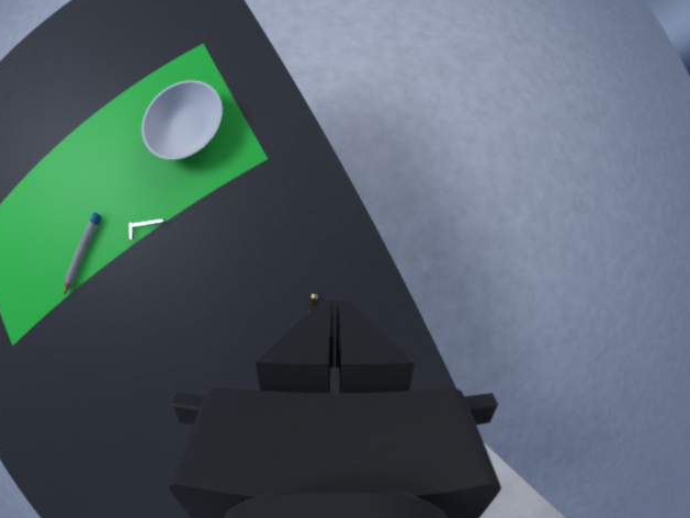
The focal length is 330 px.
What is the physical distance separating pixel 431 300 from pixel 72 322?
1135 millimetres

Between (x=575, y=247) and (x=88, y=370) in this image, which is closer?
(x=88, y=370)

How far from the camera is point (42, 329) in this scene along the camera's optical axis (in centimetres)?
32.7

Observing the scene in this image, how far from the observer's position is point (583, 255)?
4.340ft

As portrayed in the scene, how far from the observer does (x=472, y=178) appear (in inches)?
49.26

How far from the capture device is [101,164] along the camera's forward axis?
344 millimetres

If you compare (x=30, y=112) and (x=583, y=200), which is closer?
(x=30, y=112)

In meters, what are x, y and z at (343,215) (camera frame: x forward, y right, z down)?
(0.382, -0.001, -0.051)

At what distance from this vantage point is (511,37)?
1.310 metres

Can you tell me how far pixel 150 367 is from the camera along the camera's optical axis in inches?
13.77

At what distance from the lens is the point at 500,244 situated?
1261 mm

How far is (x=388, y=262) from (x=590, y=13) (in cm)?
273.8

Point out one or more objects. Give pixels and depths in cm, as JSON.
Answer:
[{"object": "marker", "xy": [81, 250], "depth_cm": 32.8}, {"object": "bowl", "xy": [181, 120], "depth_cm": 35.5}, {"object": "bolt", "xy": [313, 301], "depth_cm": 37.0}, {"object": "hex key", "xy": [143, 224], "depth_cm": 34.7}]

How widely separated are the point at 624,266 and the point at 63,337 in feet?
7.328

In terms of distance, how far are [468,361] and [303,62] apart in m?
1.415

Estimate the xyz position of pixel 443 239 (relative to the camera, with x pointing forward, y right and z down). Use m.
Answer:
(1.230, 0.384, -0.074)

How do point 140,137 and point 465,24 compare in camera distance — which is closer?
point 140,137

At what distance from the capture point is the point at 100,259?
0.343 meters
